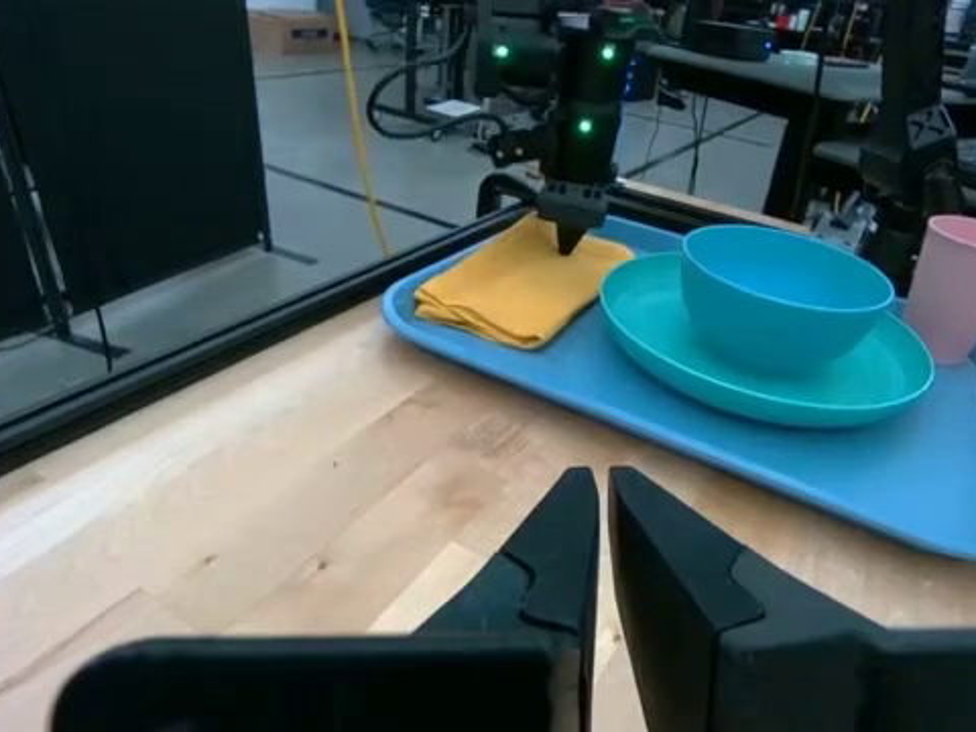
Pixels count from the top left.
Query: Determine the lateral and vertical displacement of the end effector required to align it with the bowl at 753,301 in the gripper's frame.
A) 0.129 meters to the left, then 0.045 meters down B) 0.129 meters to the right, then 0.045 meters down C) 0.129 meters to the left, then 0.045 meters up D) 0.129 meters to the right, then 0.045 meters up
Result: B
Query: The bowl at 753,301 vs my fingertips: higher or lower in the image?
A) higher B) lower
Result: A
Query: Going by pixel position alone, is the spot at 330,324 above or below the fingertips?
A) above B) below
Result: A
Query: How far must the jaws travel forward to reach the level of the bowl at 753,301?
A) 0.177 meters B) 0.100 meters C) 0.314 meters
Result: C
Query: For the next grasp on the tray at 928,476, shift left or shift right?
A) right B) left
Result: A
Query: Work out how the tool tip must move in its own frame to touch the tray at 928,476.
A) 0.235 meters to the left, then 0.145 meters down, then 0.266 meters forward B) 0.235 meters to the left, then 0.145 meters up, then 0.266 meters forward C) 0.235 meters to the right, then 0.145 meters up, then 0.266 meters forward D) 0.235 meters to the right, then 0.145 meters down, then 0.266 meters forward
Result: D
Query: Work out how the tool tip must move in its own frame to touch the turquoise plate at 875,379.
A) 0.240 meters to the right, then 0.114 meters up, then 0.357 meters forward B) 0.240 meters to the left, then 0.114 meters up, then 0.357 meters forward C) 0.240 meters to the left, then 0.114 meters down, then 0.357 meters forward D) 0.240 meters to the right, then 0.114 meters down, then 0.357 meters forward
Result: D
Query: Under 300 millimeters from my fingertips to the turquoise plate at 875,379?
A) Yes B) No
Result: B
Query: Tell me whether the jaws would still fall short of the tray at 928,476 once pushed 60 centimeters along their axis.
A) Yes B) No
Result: B
